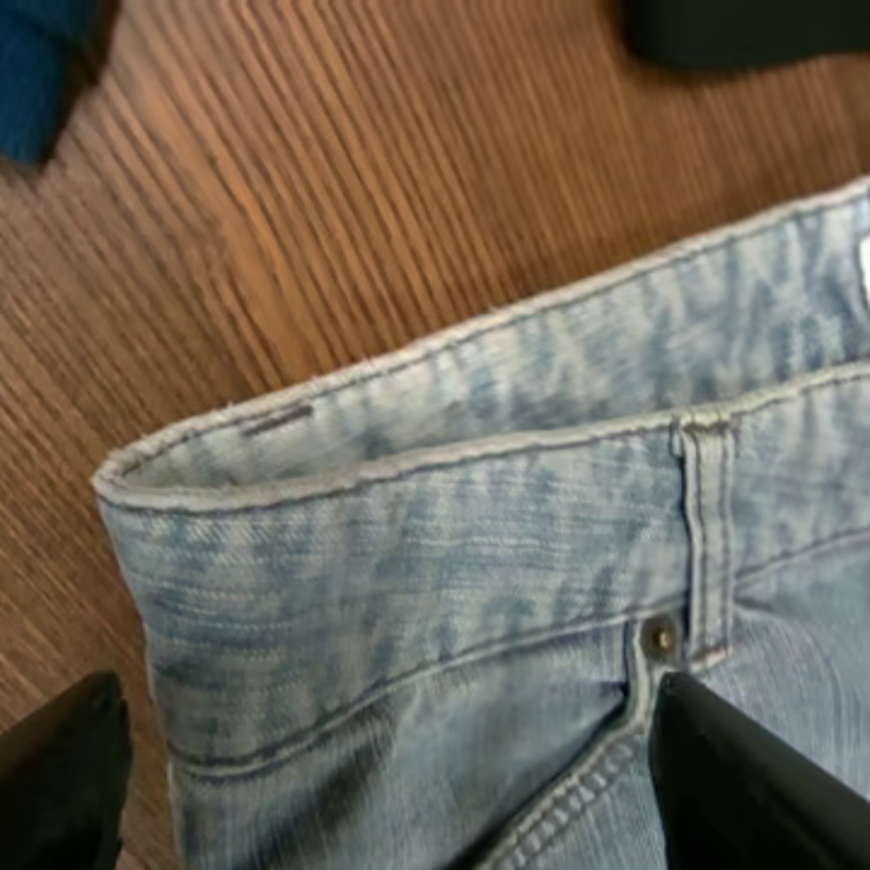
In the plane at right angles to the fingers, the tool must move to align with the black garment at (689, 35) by 5.5 cm right and 7.6 cm up.
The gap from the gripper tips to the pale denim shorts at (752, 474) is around 10.1 cm.
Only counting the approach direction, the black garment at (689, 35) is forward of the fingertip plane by 9.1 cm.
